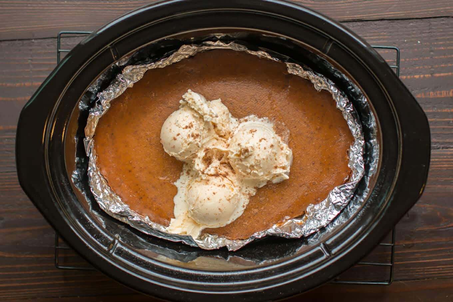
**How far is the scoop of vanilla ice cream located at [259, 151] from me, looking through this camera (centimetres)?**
Depth: 43.4 cm.

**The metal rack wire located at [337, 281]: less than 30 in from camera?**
yes

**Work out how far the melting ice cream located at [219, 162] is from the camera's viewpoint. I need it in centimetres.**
I'd estimate 45.3 cm.

